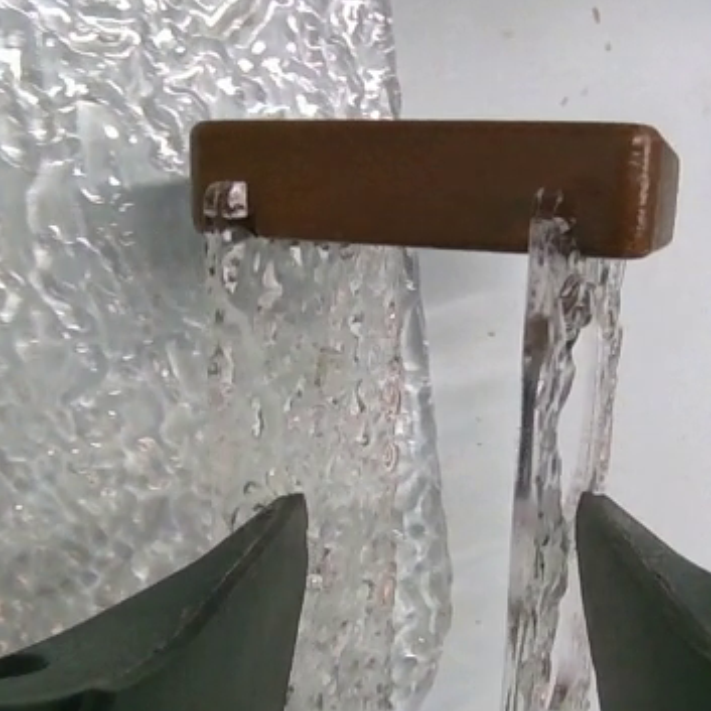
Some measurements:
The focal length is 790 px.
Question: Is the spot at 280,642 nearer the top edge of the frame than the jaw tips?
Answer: no

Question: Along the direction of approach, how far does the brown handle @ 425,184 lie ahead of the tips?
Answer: roughly 1.4 centimeters

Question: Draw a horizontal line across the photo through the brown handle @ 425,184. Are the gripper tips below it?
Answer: yes

